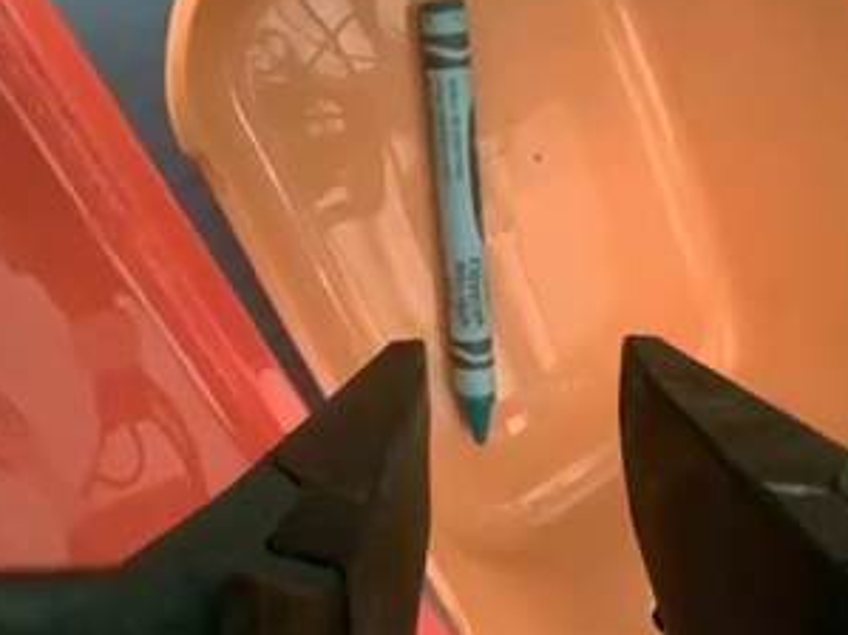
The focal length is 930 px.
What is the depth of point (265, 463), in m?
0.075
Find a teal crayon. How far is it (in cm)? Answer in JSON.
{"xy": [441, 15], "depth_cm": 17.1}
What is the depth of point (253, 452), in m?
0.181
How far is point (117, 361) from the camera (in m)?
0.170
